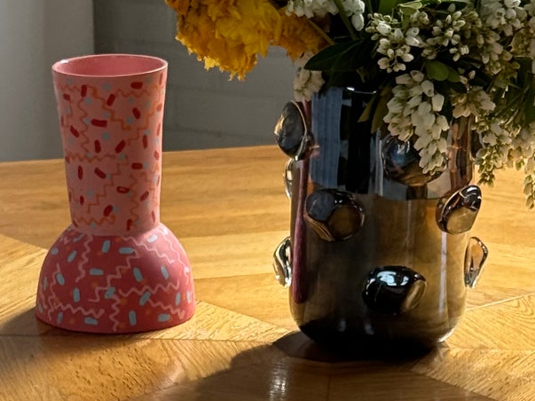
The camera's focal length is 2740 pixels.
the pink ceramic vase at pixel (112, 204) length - 0.22 metres
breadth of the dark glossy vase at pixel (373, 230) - 0.16 metres
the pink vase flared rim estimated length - 0.09 metres
